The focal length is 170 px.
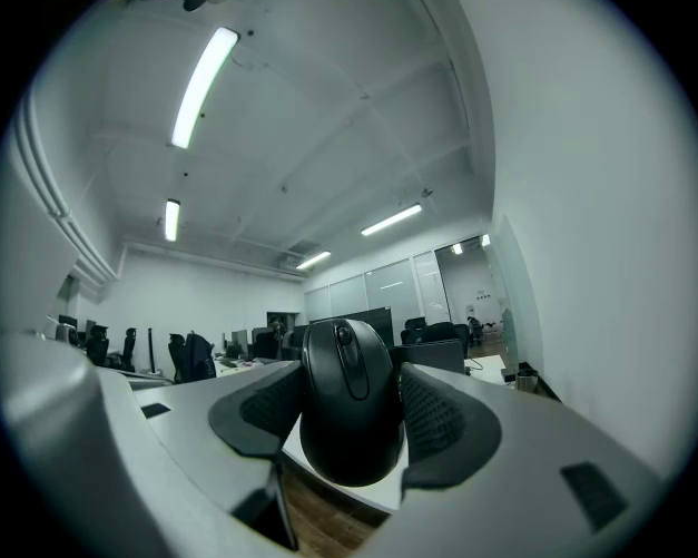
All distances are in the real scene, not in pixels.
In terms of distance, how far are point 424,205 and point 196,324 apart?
7.541 m

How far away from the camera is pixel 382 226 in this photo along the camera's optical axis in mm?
3854

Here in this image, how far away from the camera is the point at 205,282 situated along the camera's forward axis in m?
4.486

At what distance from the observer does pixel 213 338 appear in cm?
429.1

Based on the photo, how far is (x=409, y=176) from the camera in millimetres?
3647

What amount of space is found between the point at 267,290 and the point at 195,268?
265.2 centimetres

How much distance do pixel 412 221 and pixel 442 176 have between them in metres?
1.467

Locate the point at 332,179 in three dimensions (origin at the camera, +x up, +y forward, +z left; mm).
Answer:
(2300, 3583, 391)

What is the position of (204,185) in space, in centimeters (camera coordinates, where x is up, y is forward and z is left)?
(204.5, 275.1, 316.5)

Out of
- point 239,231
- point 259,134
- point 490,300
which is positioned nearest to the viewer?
point 259,134

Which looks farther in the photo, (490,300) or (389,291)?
(389,291)

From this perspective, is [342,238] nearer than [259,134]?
No

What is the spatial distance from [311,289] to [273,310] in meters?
1.727

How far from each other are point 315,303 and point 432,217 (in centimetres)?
510.6

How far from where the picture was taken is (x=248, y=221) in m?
3.925

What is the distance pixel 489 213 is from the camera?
10.391 feet

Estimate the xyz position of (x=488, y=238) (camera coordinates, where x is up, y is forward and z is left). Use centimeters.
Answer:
(92.2, 315.7, -317.7)

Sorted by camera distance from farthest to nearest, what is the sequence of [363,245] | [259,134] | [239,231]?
[363,245] > [239,231] > [259,134]

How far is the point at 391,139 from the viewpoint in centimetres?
271.8

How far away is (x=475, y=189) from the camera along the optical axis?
11.089 feet

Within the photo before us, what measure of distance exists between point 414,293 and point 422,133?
3.656 metres

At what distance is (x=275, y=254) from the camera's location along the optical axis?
6.285m

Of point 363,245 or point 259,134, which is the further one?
point 363,245
